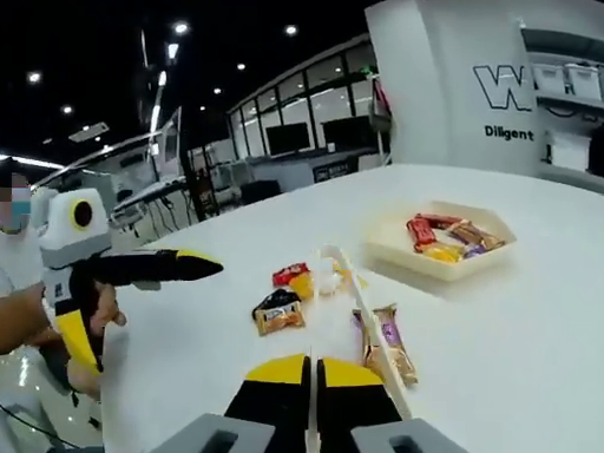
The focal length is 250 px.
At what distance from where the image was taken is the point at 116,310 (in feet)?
0.648

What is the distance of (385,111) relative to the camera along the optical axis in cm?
238.0

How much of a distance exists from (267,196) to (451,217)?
2.520m

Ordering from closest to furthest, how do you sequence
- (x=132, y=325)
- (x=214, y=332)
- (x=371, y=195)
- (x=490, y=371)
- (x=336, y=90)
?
(x=490, y=371) < (x=214, y=332) < (x=132, y=325) < (x=371, y=195) < (x=336, y=90)

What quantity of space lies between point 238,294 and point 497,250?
0.299 metres

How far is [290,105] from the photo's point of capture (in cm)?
456.2

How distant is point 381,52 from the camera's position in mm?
2186

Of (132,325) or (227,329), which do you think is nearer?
(227,329)

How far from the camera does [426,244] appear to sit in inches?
11.42

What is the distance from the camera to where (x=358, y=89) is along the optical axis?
11.095 feet

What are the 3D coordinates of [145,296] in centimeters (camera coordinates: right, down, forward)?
(-23.8, 10.2, 31.3)

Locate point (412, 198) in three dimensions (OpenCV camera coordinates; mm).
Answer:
(253, -67, 534)

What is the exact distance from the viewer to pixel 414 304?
0.211m

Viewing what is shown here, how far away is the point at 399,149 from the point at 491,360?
2739 mm

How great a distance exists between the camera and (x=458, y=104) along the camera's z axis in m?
1.985

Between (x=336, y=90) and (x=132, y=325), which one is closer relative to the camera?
(x=132, y=325)

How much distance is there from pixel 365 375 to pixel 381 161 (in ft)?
9.214

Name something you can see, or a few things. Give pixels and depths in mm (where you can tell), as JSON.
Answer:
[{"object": "bench", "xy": [579, 340]}, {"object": "loose snacks", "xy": [278, 310], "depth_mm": 225}, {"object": "purple bar", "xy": [385, 342]}]
